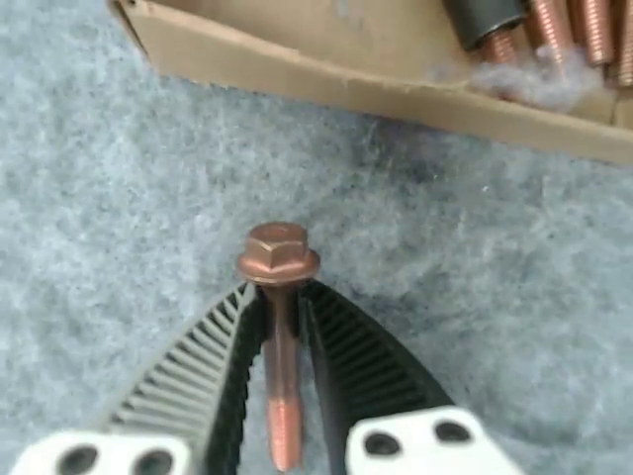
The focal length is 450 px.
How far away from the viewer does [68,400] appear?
126mm

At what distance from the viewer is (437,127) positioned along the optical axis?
12.8cm

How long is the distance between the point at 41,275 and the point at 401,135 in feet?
0.36

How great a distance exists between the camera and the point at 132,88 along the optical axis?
0.12 metres

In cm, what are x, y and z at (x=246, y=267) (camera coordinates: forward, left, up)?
(10.9, 1.7, -0.6)

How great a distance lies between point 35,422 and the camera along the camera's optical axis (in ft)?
0.41

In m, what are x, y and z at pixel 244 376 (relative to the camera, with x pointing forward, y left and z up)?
(0.099, 0.016, -0.030)

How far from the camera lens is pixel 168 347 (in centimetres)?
9.4

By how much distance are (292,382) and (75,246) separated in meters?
0.07

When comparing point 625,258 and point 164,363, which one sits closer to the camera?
point 164,363

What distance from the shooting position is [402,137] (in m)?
0.13

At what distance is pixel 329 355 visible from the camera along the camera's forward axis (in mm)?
96

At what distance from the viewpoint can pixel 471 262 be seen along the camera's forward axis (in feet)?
0.43

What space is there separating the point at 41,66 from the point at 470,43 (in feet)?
0.39

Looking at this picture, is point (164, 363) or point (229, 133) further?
point (229, 133)

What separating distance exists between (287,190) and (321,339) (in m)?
0.05

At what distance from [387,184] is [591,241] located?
2.44 inches

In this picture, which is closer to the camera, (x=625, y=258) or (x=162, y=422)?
(x=162, y=422)

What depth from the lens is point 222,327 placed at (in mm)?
101

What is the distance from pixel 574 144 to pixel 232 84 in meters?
0.10

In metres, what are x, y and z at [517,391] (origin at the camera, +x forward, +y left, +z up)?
(0.132, -0.060, -0.044)
